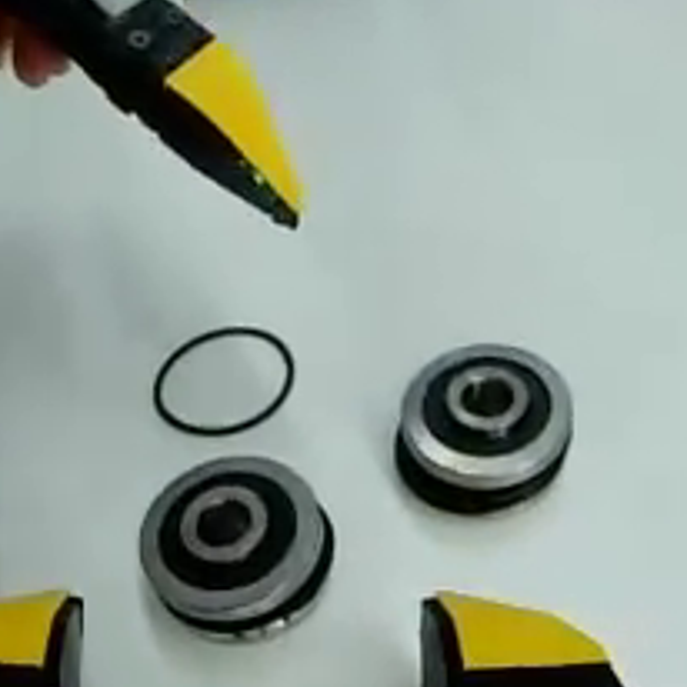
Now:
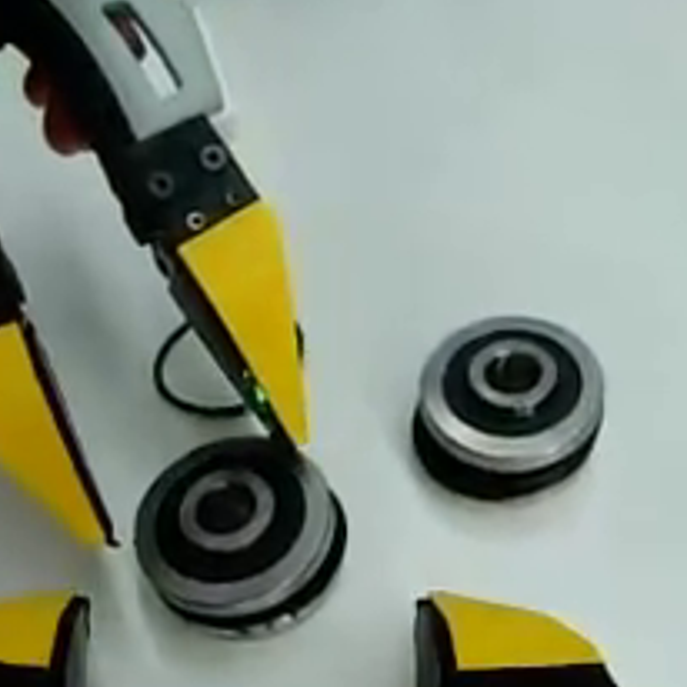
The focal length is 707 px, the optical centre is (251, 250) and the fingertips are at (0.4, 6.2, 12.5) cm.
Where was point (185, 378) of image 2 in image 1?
[182, 399]
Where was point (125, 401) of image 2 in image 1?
[126, 420]
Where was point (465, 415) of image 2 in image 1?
[443, 436]
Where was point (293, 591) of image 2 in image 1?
[286, 598]
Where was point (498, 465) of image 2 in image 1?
[474, 482]
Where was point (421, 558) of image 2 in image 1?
[405, 569]
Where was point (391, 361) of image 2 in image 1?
[374, 386]
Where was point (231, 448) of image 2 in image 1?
[227, 465]
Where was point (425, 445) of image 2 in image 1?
[406, 464]
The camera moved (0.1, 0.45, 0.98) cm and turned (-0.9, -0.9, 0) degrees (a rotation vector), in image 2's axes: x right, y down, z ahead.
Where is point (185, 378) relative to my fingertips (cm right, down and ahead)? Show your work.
Match in image 1: (182, 399)
Lens distortion: small
With the camera's turn undone = (182, 399) rotated by (0.9, 0.9, 0) degrees = (193, 387)
Disparity in y = 387 - 378 = 9 px, too small to triangulate
Depth: about 19.4 cm
Right of the camera = (x - centre x) * depth / focal length = (185 - 251) * 19.4 / 707 = -1.8 cm
Down from the camera = (y - centre y) * depth / focal length = (378 - 250) * 19.4 / 707 = 3.5 cm
Offset = (right, down, depth) - fingertips = (-1.8, 3.5, 19.4) - (0.4, 6.2, 12.5) = (-2.2, -2.7, 6.9) cm
Between the fingers? no
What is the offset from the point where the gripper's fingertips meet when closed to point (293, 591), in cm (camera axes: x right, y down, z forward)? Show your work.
Match in image 1: (286, 598)
Lens distortion: too large to triangulate
Depth: about 12.4 cm
Right of the camera: about 0.8 cm
Down from the camera: about 6.5 cm
Offset = (right, down, depth) - fingertips = (0.8, 6.5, 12.4) - (0.4, 6.2, 12.5) = (0.4, 0.3, -0.1) cm
Between the fingers? yes
